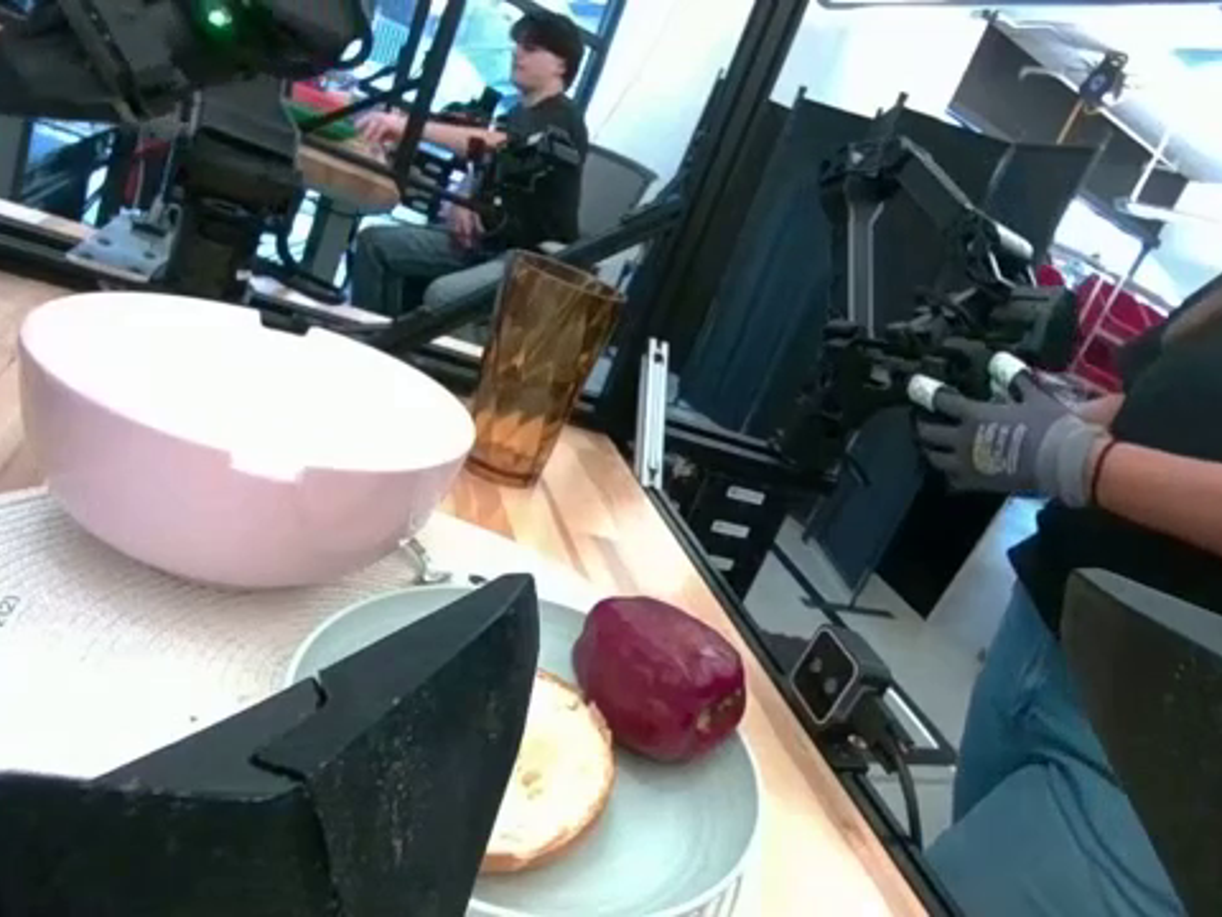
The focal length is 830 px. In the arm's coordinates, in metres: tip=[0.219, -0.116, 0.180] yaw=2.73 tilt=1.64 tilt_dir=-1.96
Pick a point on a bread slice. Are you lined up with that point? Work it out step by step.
Bread slice: pixel (558, 788)
Going straight down, the gripper lands: below the image
Gap right in the image ≈ -0.005 m
Gap up in the image ≈ 0.158 m
Image right, in the arm's axes = (cos(yaw), sin(yaw)) = (cos(2.73), sin(2.73)) = (-0.916, 0.400)
Image up, in the arm's axes = (-sin(yaw), cos(yaw)) = (-0.400, -0.916)
Move = gap right · image right + gap up · image up = -0.005 · (-0.916, 0.400) + 0.158 · (-0.400, -0.916) = (-0.059, -0.147) m
Target = tip + move = (0.219, -0.116) + (-0.059, -0.147) = (0.160, -0.263) m
Distance to move = √((-0.059)² + (-0.147)²) = 0.158 m
Lined up (within 0.02 m)? 0.158 ≥ 0.02, so no
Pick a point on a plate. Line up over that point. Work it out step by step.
Plate: pixel (655, 862)
Going straight down, the gripper lands: below the image
Gap right in the image ≈ 0.042 m
Gap up in the image ≈ 0.166 m
Image right, in the arm's axes = (cos(yaw), sin(yaw)) = (cos(2.73), sin(2.73)) = (-0.916, 0.400)
Image up, in the arm's axes = (-sin(yaw), cos(yaw)) = (-0.400, -0.916)
Move = gap right · image right + gap up · image up = 0.042 · (-0.916, 0.400) + 0.166 · (-0.400, -0.916) = (-0.105, -0.135) m
Target = tip + move = (0.219, -0.116) + (-0.105, -0.135) = (0.114, -0.251) m
Distance to move = √((-0.105)² + (-0.135)²) = 0.171 m
Already lined up (within 0.02 m)? 0.171 ≥ 0.02, so no
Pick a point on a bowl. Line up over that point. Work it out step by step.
Bowl: pixel (225, 482)
Going straight down, the gripper lands: below the image
Gap right in the image ≈ -0.163 m
Gap up in the image ≈ 0.190 m
Image right, in the arm's axes = (cos(yaw), sin(yaw)) = (cos(2.73), sin(2.73)) = (-0.916, 0.400)
Image up, in the arm's axes = (-sin(yaw), cos(yaw)) = (-0.400, -0.916)
Move = gap right · image right + gap up · image up = -0.163 · (-0.916, 0.400) + 0.190 · (-0.400, -0.916) = (0.073, -0.239) m
Target = tip + move = (0.219, -0.116) + (0.073, -0.239) = (0.292, -0.355) m
Distance to move = √(0.073² + (-0.239)²) = 0.250 m
Already lined up (within 0.02 m)? 0.250 ≥ 0.02, so no
